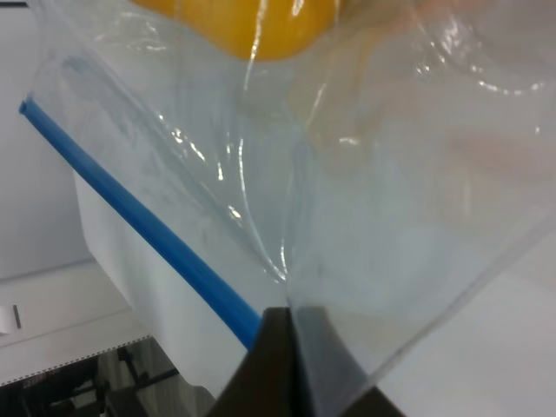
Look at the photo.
(1) Camera-to-point column 470, row 223 range, in inches?
Solution: Around 6.8 inches.
(2) Camera-to-point column 43, row 360 range, in inches?
Solution: Around 48.9 inches.
(3) Camera-to-point column 15, row 274 range, in inches?
Solution: Around 36.2 inches.
(4) Camera-to-point column 519, row 285 range, in inches?
Solution: Around 5.7 inches.
(5) Camera-to-point column 366, row 217 range, in inches?
Solution: Around 8.3 inches.
(6) Camera-to-point column 75, row 319 range, in inches?
Solution: Around 47.5 inches.
